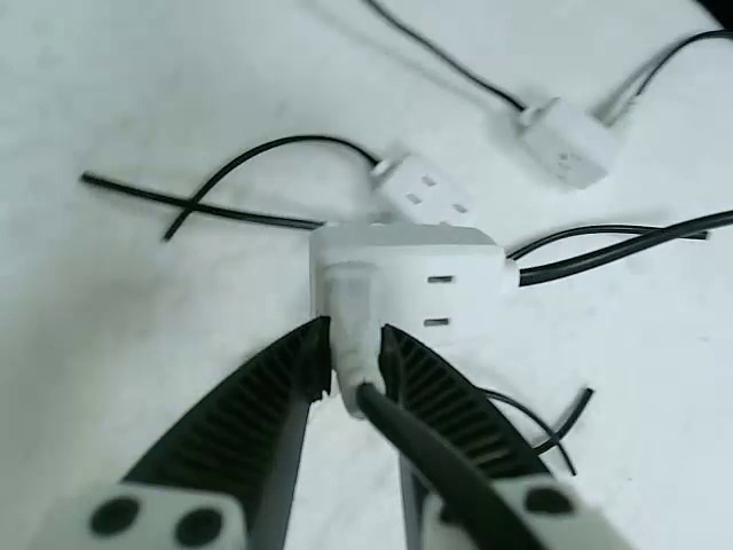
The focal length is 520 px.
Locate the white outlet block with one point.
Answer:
[458, 256]

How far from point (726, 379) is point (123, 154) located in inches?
13.94

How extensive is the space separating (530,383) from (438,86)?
17.2cm

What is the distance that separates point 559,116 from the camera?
0.879ft

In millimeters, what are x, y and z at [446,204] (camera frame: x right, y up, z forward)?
(43, 32, 261)

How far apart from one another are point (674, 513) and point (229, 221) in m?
0.285

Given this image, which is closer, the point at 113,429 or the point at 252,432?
the point at 252,432

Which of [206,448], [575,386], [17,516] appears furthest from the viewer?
[575,386]

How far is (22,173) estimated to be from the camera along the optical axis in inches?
10.30

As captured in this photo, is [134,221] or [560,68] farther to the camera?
[560,68]

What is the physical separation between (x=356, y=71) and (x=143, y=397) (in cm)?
20.3

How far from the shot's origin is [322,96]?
28.4 cm

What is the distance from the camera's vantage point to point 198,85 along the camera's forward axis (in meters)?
0.278

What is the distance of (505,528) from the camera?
0.226ft

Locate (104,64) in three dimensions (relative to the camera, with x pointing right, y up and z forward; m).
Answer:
(-0.135, 0.107, 0.276)

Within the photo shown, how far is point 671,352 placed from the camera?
294mm

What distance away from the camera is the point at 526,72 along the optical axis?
30.3 centimetres

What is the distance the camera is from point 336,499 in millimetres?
258

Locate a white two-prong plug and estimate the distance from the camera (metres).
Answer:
[349, 300], 0.132 metres
